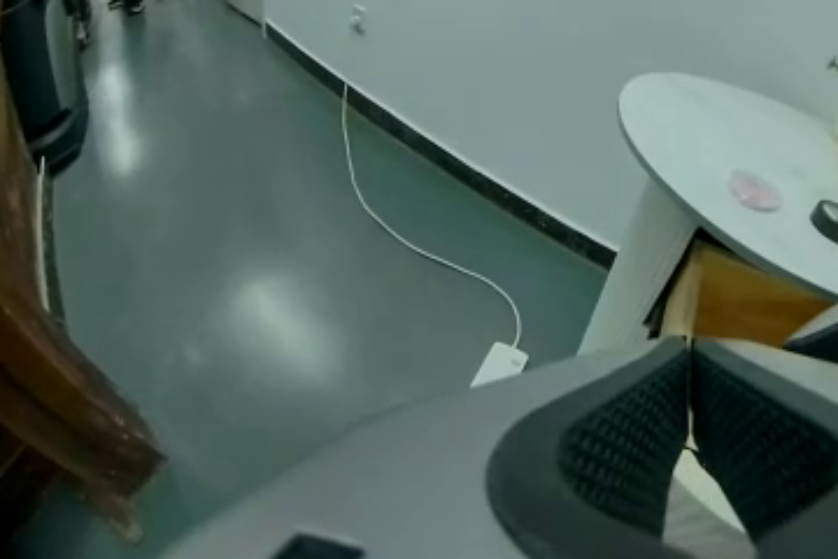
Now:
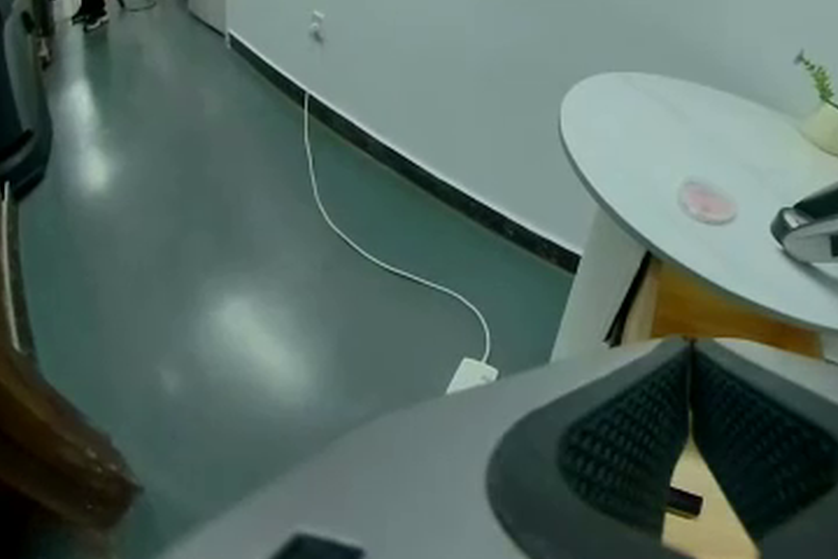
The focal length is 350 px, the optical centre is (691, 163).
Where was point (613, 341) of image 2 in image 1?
[654, 325]
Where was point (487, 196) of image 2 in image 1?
[521, 188]
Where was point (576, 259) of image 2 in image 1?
[607, 251]
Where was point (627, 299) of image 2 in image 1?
[668, 284]
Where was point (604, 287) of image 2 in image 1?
[645, 273]
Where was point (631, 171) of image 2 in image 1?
[687, 161]
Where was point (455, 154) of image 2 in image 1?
[491, 147]
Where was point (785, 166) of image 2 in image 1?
[820, 165]
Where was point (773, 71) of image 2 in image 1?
[806, 75]
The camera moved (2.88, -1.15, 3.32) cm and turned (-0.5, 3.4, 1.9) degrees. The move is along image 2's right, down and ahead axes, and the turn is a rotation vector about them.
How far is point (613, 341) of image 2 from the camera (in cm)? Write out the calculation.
Same point in image 1: (654, 325)
Lens distortion: too large to triangulate
Estimated depth ~ 43.5 cm
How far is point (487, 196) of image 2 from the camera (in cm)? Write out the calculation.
Same point in image 1: (521, 188)
Lens distortion: too large to triangulate
Estimated depth ~ 107.3 cm
